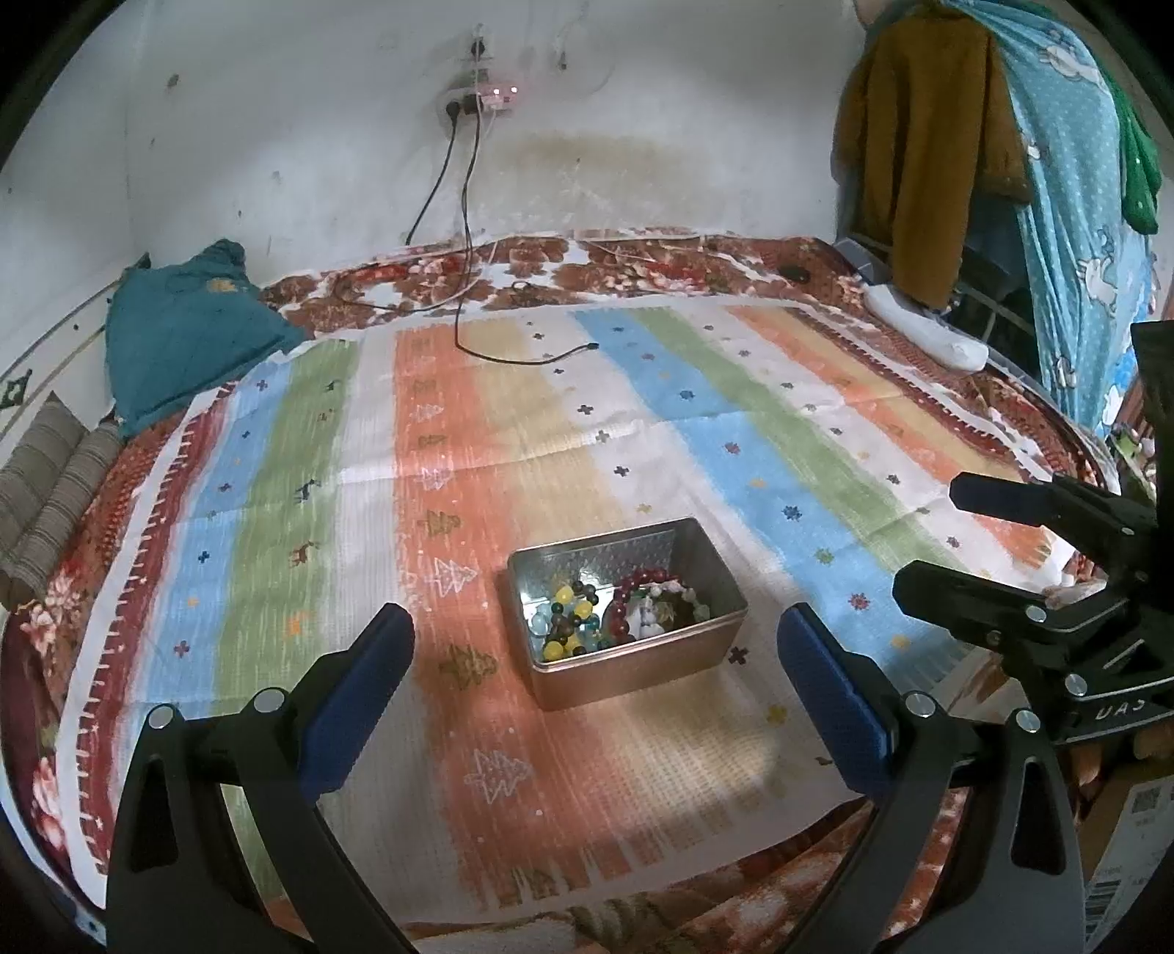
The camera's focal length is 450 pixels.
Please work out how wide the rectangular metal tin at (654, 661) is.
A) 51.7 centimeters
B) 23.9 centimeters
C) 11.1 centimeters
C
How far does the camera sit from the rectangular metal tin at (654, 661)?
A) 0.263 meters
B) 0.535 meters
A
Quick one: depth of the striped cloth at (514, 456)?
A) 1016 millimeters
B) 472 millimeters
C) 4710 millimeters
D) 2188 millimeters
B
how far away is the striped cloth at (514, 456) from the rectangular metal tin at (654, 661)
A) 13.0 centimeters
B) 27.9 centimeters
B
